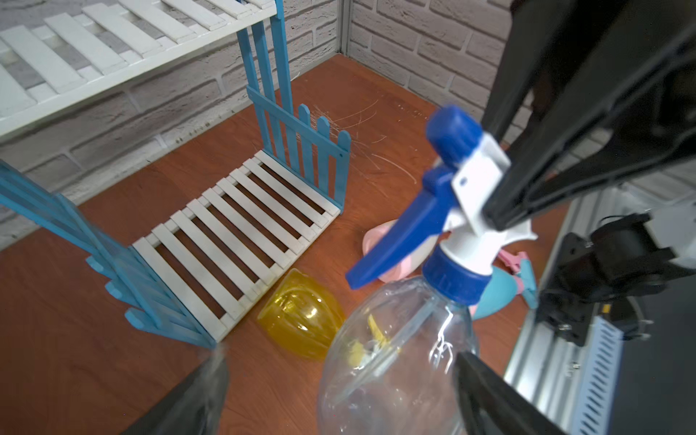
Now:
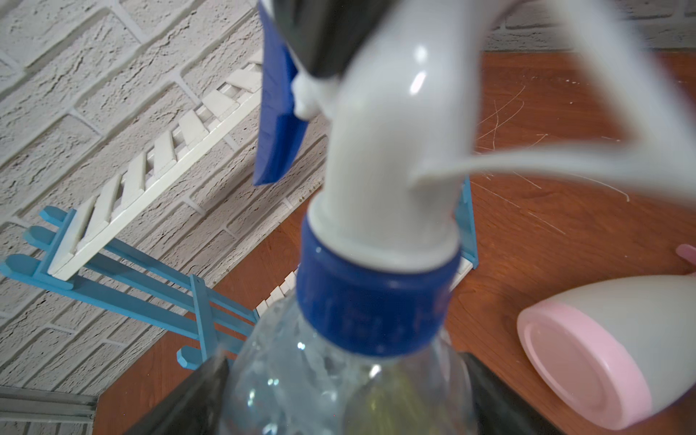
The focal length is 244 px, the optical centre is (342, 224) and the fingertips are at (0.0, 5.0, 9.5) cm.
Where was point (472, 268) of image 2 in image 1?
[339, 213]
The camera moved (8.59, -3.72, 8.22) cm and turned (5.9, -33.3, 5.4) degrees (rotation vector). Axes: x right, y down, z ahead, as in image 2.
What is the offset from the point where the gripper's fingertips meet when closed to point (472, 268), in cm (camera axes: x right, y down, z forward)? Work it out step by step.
Match in image 1: (339, 213)
Lens distortion: small, but non-square pixels can throw off triangulation
Depth ≈ 30.6 cm
Right of the camera ≈ 16.3 cm
Down from the camera ≈ 5.2 cm
From the fingertips = (right, down, depth) - fingertips = (16.3, 5.2, 30.6) - (0.0, 5.0, 9.5) = (16.3, 0.2, 21.1) cm
Between the fingers? no
